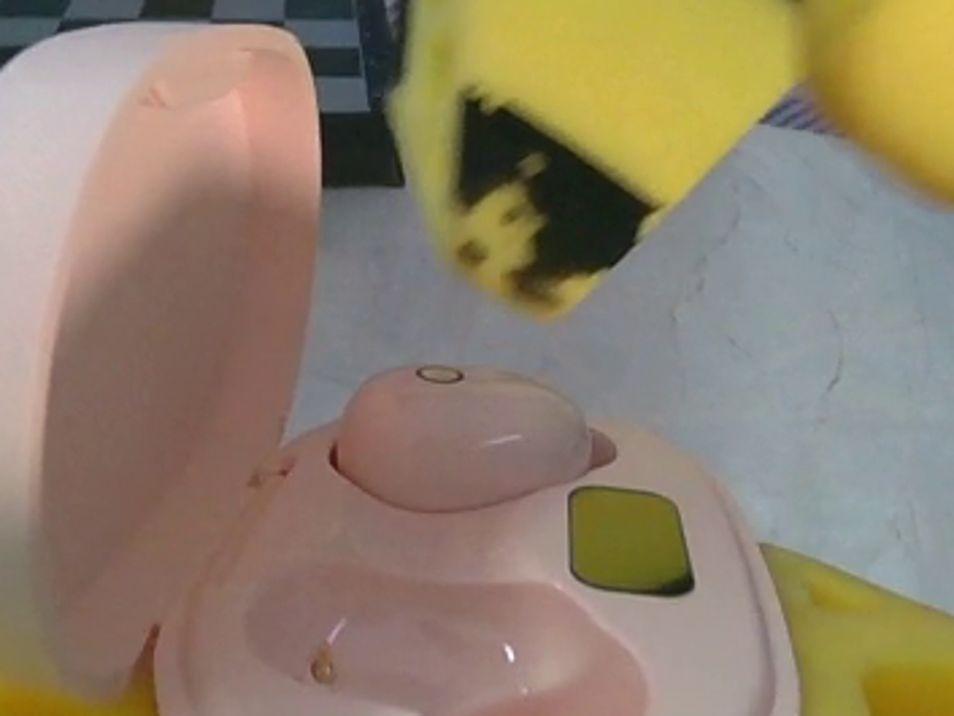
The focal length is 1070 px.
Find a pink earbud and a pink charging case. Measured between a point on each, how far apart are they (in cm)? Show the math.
Pink earbud: at (439, 439), depth ≈ 8.3 cm
Pink charging case: at (401, 687), depth ≈ 6.3 cm
Difference in the image plane ≈ 1.1 cm
Depth difference = 8.3 - 6.3 = 2.0 cm
Straight-line distance = √(difference in the image plane² + depth difference²) = √(1.1² + 2.0²) = 2.3 cm
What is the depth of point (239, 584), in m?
0.067
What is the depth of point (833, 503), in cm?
35.4
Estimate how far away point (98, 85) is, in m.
0.054
